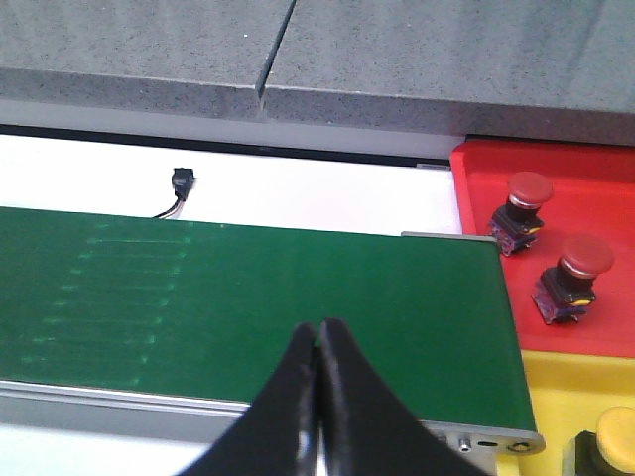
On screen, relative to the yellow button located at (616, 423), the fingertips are higher.
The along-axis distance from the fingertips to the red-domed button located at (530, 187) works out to 30.9 cm.
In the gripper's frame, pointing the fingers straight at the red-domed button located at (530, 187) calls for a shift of 17.9 cm right and 4.6 cm down.
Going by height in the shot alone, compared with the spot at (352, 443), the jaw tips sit higher.
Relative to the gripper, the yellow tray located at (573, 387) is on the right.
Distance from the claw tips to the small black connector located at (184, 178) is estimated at 43.7 cm.
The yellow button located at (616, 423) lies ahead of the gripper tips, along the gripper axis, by 12.9 cm.
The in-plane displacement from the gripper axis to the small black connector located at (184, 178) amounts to 14.5 cm left and 6.4 cm down.
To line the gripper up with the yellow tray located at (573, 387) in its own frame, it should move 19.2 cm right and 17.4 cm down.
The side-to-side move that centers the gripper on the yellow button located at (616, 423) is 17.0 cm right.
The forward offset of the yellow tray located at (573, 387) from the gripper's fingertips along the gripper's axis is 21.0 cm.
